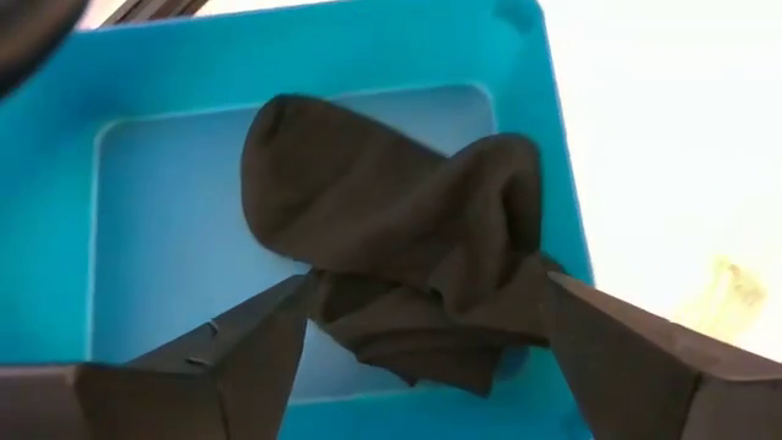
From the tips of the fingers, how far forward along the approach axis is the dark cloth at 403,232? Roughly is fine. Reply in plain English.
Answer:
The forward offset of the dark cloth at 403,232 from the gripper's fingertips along the tool axis is 3 inches.
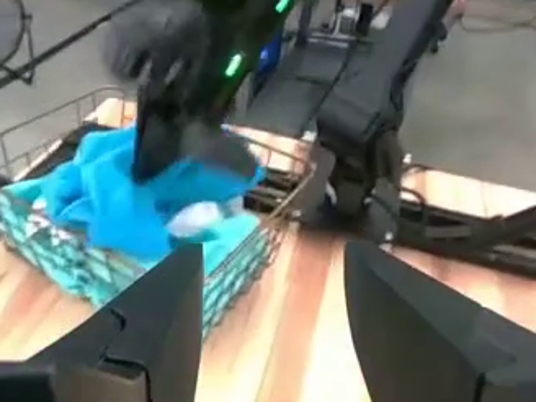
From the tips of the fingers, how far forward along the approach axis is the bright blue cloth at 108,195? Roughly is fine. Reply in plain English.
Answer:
The forward offset of the bright blue cloth at 108,195 from the gripper's fingertips along the tool axis is 13 inches.
